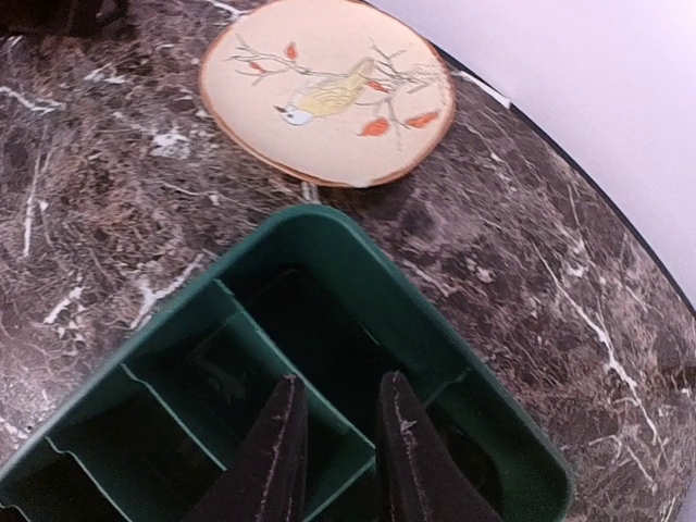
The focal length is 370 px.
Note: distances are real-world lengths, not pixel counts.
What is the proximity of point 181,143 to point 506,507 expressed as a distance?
34.7 cm

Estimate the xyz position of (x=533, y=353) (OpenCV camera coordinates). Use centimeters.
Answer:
(15.8, 7.4, 26.7)

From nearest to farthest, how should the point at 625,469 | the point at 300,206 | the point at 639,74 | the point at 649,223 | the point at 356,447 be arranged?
the point at 300,206
the point at 356,447
the point at 639,74
the point at 625,469
the point at 649,223

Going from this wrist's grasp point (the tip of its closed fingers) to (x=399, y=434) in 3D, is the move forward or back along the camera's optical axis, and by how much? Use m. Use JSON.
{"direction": "back", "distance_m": 0.024}

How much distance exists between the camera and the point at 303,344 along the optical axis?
0.237m

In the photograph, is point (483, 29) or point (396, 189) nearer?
point (396, 189)

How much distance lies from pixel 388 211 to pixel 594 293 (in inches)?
8.49

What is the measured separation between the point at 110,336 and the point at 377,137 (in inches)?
9.45

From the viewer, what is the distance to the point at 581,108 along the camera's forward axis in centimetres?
29.7

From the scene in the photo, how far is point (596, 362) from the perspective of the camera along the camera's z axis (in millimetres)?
277

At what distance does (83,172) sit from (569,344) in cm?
42.2

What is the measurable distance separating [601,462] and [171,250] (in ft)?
1.357

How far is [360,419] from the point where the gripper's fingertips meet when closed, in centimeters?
16.9

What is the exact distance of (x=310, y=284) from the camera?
9.66 inches

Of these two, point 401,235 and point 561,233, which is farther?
point 561,233

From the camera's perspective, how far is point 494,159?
304 mm

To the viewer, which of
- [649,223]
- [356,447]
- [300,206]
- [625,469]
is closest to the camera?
[300,206]

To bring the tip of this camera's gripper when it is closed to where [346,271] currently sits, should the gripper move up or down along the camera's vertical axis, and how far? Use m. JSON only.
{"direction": "up", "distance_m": 0.025}

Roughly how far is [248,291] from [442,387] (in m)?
0.125

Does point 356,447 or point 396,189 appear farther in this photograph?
point 396,189

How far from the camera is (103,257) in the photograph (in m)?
0.225

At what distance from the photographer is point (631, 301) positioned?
0.302 metres

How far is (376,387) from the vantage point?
0.238 metres

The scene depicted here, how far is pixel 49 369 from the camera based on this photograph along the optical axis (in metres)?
0.199

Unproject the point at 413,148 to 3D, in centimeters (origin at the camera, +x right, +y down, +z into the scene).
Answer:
(5.7, -8.5, 26.5)

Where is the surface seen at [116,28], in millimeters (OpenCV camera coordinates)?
(-215, -228, 271)

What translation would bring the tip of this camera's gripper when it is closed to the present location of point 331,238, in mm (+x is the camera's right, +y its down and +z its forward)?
(-4, -42, 107)
